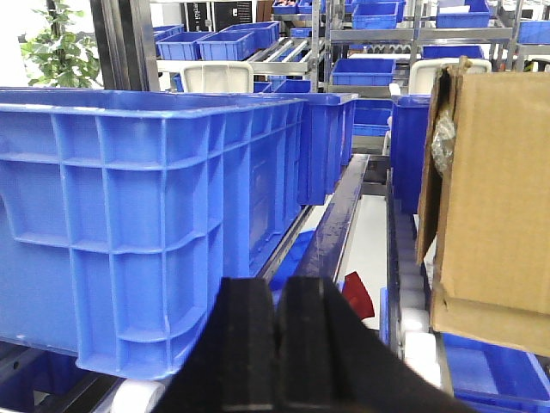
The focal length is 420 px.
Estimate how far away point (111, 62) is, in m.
0.92
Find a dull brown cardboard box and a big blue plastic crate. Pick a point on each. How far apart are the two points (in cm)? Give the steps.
Dull brown cardboard box: pixel (498, 198), depth ≈ 28.0 cm
Big blue plastic crate: pixel (147, 216), depth ≈ 23.4 cm
Difference across the image ≈ 21.6 cm
Depth difference = 28.0 - 23.4 = 4.6 cm
Distance = √(difference across the image² + depth difference²) = √(21.6² + 4.6²) = 22.1 cm
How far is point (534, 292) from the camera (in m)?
0.28
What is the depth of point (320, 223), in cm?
50.3
